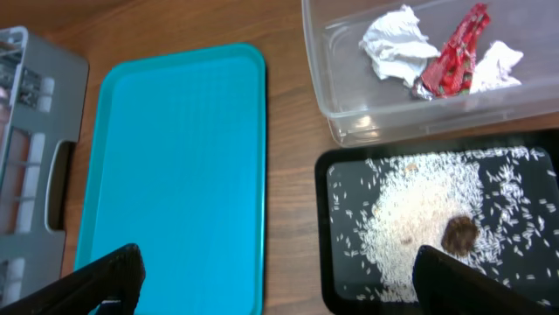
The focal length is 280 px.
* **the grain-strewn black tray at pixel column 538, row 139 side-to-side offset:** right 29 centimeters
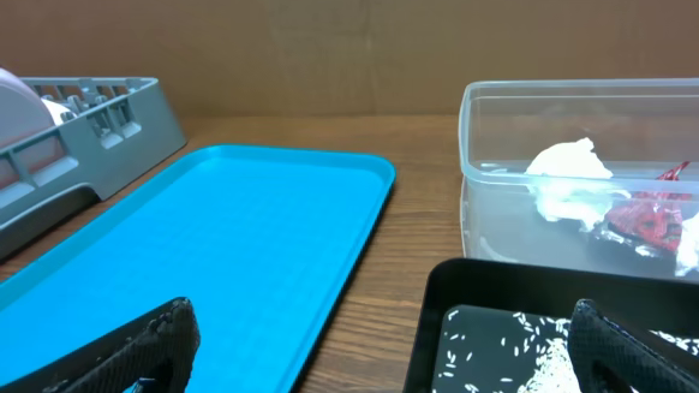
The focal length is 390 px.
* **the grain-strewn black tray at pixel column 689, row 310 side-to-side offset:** right 20 centimeters
